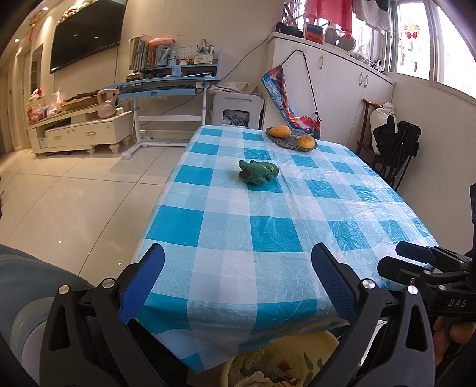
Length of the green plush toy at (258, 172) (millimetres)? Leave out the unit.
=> 62
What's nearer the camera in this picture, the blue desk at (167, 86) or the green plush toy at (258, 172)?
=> green plush toy
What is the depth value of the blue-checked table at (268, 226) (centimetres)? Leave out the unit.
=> 21.4
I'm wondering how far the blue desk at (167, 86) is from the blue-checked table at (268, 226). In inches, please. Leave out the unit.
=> 47.6
